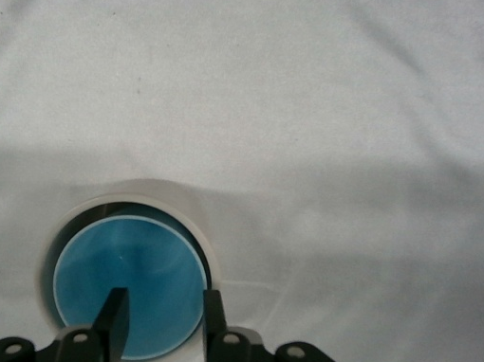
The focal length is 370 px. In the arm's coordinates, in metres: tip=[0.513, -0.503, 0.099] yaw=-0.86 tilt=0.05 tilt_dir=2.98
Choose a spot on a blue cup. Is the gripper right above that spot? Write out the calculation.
Blue cup: pixel (138, 248)
Spot straight below the gripper: (171, 289)
Offset right in the picture: about -0.020 m
Offset up in the picture: about 0.017 m
Picture right, in the arm's axes = (cos(yaw), sin(yaw)) = (cos(-0.86), sin(-0.86)) = (0.652, -0.758)
Picture up, in the arm's axes = (-sin(yaw), cos(yaw)) = (0.758, 0.652)
Move = offset right * picture right + offset up * picture up = -0.020 * (0.652, -0.758) + 0.017 * (0.758, 0.652) = (0.000, 0.026) m
Goal = tip + move = (0.513, -0.503) + (0.000, 0.026) = (0.513, -0.477) m
Length of the move = sqrt(0.000^2 + 0.026^2) = 0.026 m
Lined up (within 0.02 m)? 0.026 >= 0.02, so no
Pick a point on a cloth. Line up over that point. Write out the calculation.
Cloth: pixel (304, 87)
Spot straight below the gripper: (171, 289)
Offset right in the picture: about 0.087 m
Offset up in the picture: about 0.113 m
Picture right, in the arm's axes = (cos(yaw), sin(yaw)) = (cos(-0.86), sin(-0.86)) = (0.652, -0.758)
Picture up, in the arm's axes = (-sin(yaw), cos(yaw)) = (0.758, 0.652)
Move = offset right * picture right + offset up * picture up = 0.087 * (0.652, -0.758) + 0.113 * (0.758, 0.652) = (0.142, 0.008) m
Goal = tip + move = (0.513, -0.503) + (0.142, 0.008) = (0.655, -0.495) m
Length of the move = sqrt(0.142^2 + 0.008^2) = 0.142 m
Lined up to begin with (within 0.02 m)? 0.142 >= 0.02, so no
